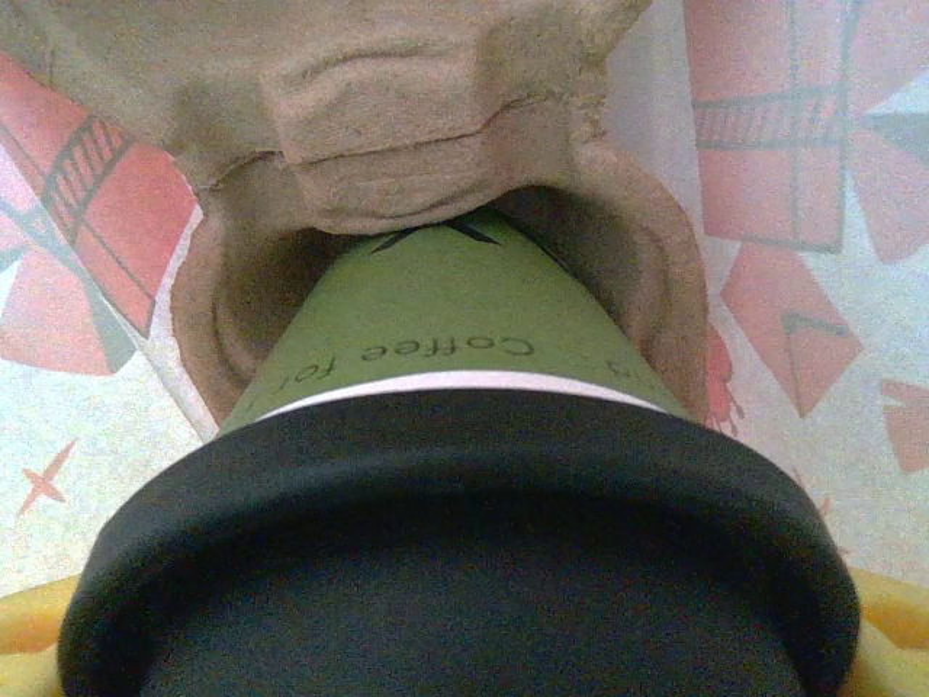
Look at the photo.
in-plane offset from the tool axis to the brown pulp cup carrier at <436, 116> - Left: 0 in, up: 3 in.
Up/down to aim the fingers at the takeout coffee at <465, 349> (camera frame) - Up.
depth of the brown pulp cup carrier at <436, 116> - 4 in.
